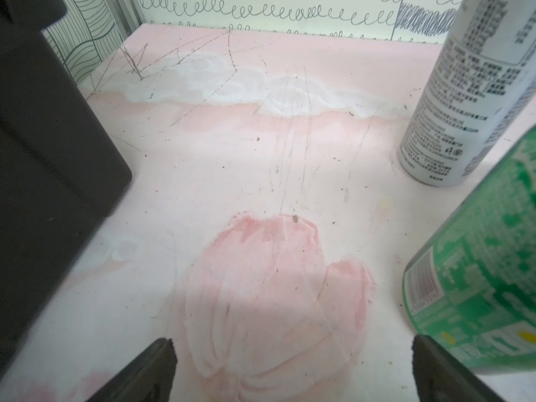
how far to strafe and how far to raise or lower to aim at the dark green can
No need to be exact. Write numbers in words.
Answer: Right: seven centimetres; up: four centimetres.
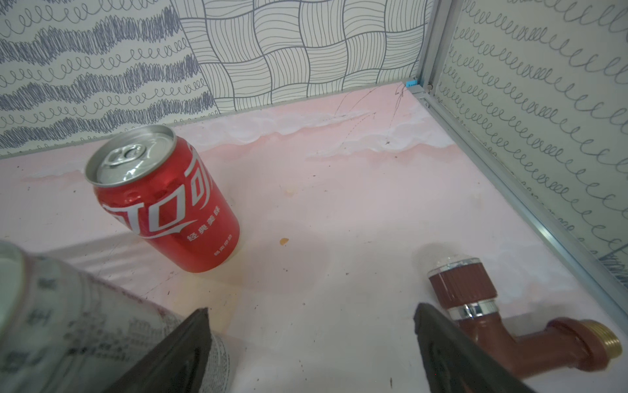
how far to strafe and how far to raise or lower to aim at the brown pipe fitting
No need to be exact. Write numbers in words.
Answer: Right: fifteen centimetres; down: five centimetres.
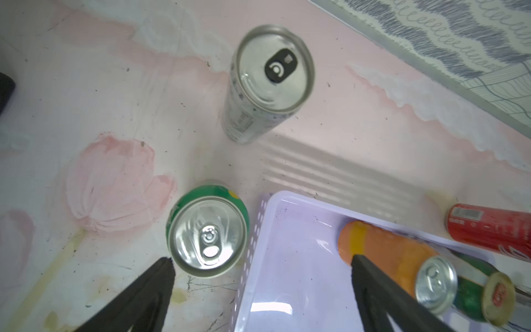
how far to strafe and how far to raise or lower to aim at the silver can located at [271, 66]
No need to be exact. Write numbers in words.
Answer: Right: one centimetre; up: nine centimetres.
